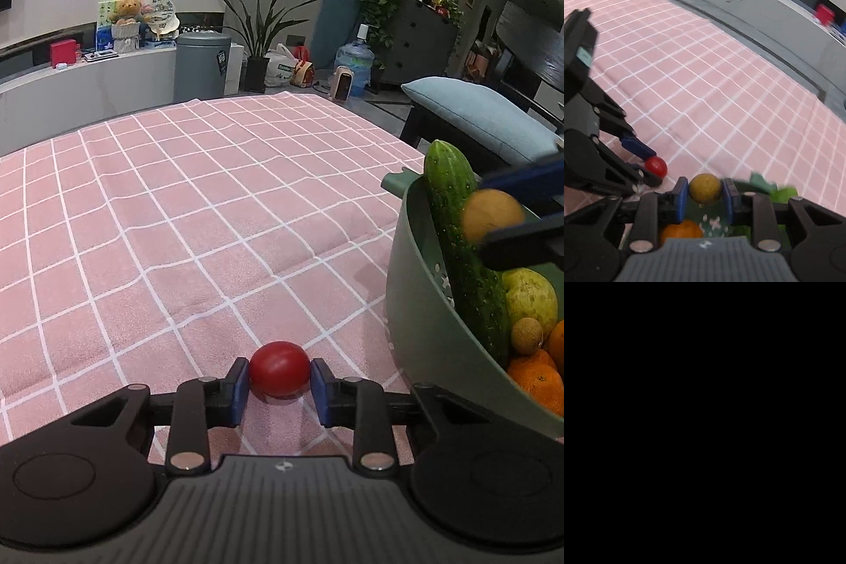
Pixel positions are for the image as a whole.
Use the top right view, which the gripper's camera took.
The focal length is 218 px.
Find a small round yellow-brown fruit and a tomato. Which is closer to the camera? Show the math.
Small round yellow-brown fruit: at (705, 187), depth ≈ 14.1 cm
Tomato: at (657, 165), depth ≈ 25.6 cm
Depths: 14.1 < 25.6
Closer to the camera: small round yellow-brown fruit
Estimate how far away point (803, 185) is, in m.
0.334
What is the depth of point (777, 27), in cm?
144.1
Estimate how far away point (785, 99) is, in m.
0.448
